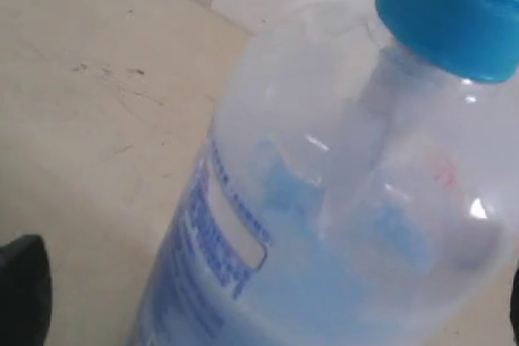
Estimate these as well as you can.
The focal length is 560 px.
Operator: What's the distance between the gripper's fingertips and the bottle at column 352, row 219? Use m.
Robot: 0.019 meters
